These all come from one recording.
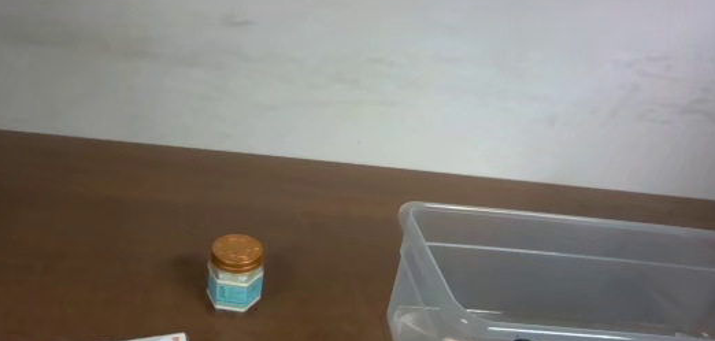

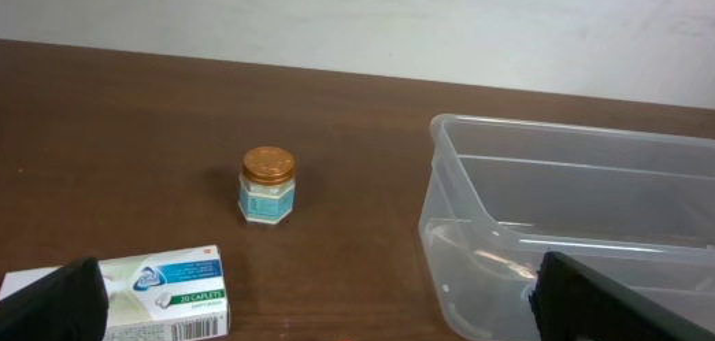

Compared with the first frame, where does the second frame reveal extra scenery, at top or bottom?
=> Bottom
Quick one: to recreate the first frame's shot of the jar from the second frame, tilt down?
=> No
